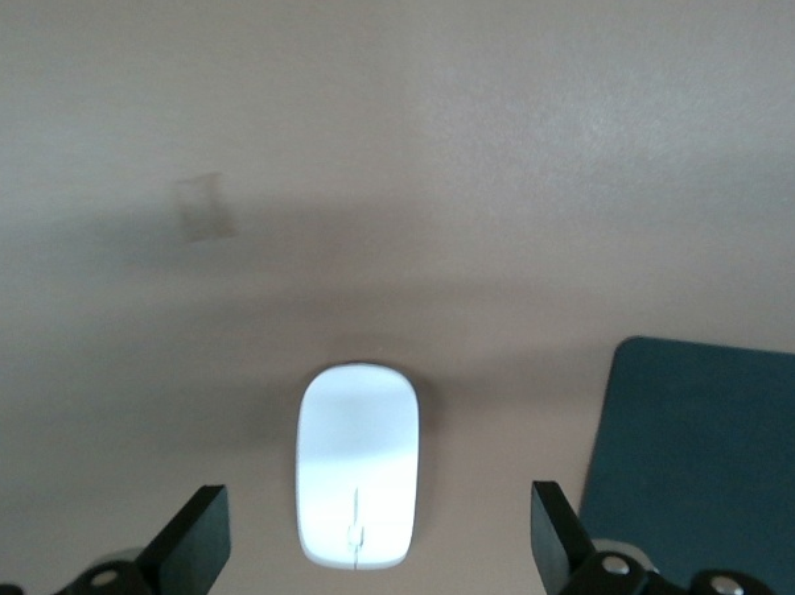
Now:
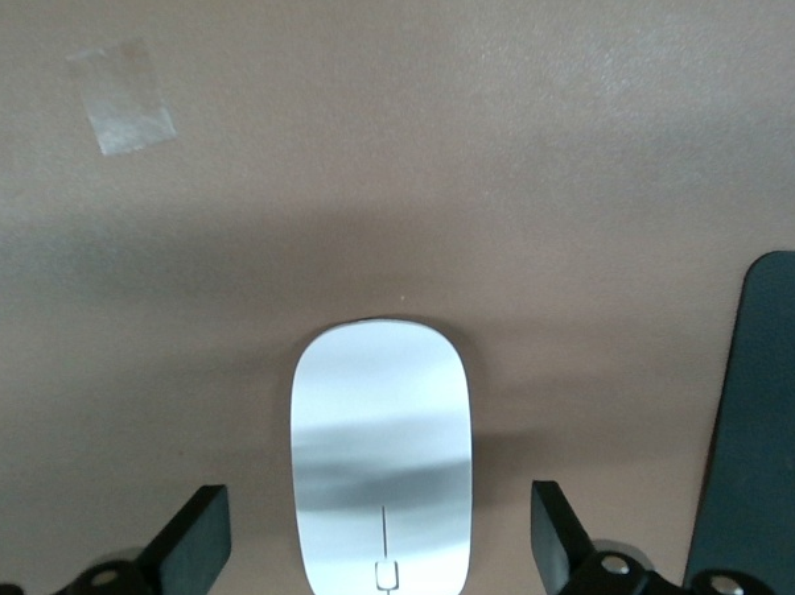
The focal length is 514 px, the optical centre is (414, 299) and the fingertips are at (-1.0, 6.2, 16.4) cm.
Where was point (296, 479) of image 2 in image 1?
[297, 469]
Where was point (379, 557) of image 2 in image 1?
[351, 523]
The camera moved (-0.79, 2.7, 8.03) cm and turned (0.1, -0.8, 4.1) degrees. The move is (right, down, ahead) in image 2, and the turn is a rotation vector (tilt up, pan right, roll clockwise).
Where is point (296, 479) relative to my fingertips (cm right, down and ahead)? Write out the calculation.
Same point in image 1: (297, 469)
Lens distortion: small, but the parallax is too slight for a reliable depth
Estimated depth ~ 17.0 cm
Right of the camera = (x - centre x) * depth / focal length = (296 - 414) * 17.0 / 514 = -3.9 cm
Down from the camera = (y - centre y) * depth / focal length = (479 - 299) * 17.0 / 514 = 6.0 cm
Offset = (right, down, depth) - fingertips = (-3.9, 6.0, 17.0) - (-1.0, 6.2, 16.4) = (-2.9, -0.2, 0.6) cm
Between the fingers? maybe
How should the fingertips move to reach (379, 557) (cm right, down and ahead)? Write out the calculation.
Same point in image 1: (351, 523)
Lens distortion: small, but the parallax is too slight for a reliable depth
Estimated depth ~ 17.8 cm
Right of the camera = (x - centre x) * depth / focal length = (379 - 414) * 17.8 / 514 = -1.2 cm
Down from the camera = (y - centre y) * depth / focal length = (557 - 299) * 17.8 / 514 = 8.9 cm
Offset = (right, down, depth) - fingertips = (-1.2, 8.9, 17.8) - (-1.0, 6.2, 16.4) = (-0.2, 2.7, 1.4) cm
Between the fingers? no
